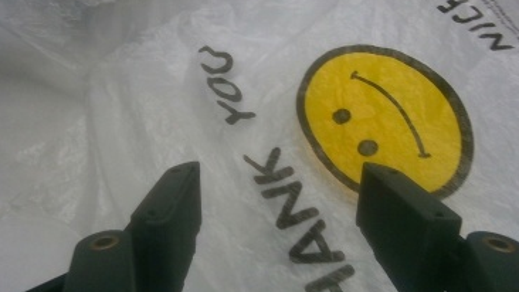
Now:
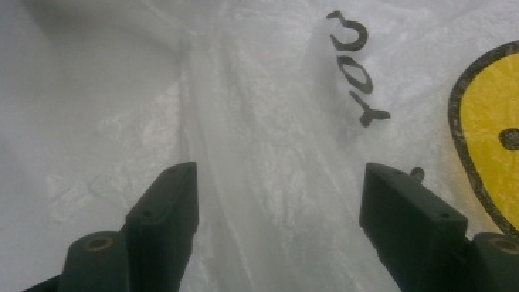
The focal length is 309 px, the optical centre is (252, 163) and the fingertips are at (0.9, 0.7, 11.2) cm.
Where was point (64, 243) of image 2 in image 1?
out of view
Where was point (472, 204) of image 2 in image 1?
[317, 166]
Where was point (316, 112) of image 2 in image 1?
[193, 119]
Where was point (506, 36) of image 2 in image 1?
[326, 47]
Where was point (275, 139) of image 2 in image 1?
[161, 143]
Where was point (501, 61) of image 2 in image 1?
[326, 64]
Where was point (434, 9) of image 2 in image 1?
[280, 35]
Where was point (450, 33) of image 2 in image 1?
[290, 50]
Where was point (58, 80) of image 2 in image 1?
out of view
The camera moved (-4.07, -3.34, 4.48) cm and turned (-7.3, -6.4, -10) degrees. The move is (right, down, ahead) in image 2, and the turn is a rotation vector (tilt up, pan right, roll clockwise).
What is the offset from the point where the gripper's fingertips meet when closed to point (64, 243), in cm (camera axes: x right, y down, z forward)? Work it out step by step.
Match in image 1: out of view, so can't triangulate
Depth: about 13.5 cm
Right of the camera = (x - centre x) * depth / focal length = (64 - 252) * 13.5 / 309 = -8.2 cm
Down from the camera = (y - centre y) * depth / focal length = (243 - 163) * 13.5 / 309 = 3.5 cm
From the fingertips = (right, down, depth) - fingertips = (-8.2, 3.5, 13.5) - (0.9, 0.7, 11.2) = (-9.1, 2.8, 2.3) cm
Would the fingertips close on that exact spot? no
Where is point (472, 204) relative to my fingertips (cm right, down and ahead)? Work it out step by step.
Match in image 1: (317, 166)
Lens distortion: small
With the camera's turn undone = (317, 166) rotated by (7.3, 6.4, 10) degrees = (356, 141)
Shift in x = 356 - 472 = -116 px
Pixels from centre = 356 - 252 = 104 px
Depth = (focal length * move right - pixels from centre * move ahead) / shift = (309 * (-4.07) - 104 * 4.48) / (-116) = (-1257.63 - 465.92) / (-116) = -1723.55 / (-116) = 14.9 cm
Right of the camera: about 10.8 cm
Down from the camera: about 2.0 cm
From the fingertips = (right, down, depth) - fingertips = (10.8, 2.0, 14.9) - (0.9, 0.7, 11.2) = (9.9, 1.3, 3.7) cm
Would the fingertips close on that exact spot? no
